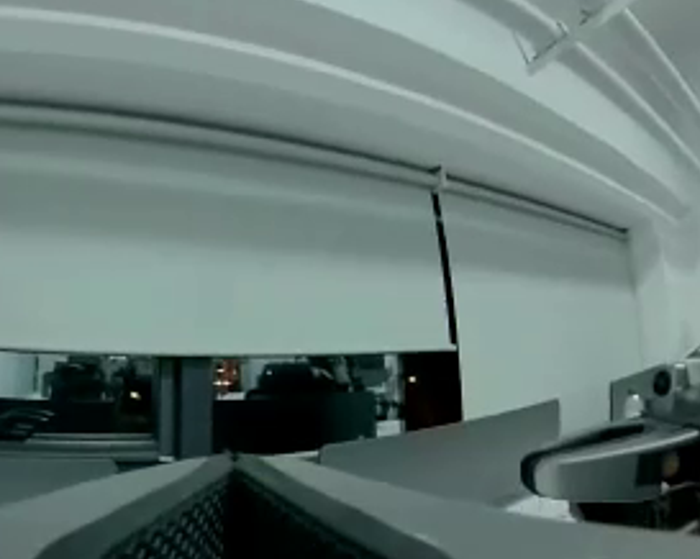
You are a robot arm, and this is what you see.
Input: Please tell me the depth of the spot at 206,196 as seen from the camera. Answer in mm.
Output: 914 millimeters
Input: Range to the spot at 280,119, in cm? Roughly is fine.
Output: 97 centimeters
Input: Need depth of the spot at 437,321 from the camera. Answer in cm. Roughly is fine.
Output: 126 centimeters
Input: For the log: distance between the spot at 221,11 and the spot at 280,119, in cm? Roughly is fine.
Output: 31 centimeters
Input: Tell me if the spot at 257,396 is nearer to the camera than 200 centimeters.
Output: Yes
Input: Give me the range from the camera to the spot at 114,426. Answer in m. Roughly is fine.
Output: 0.78 meters
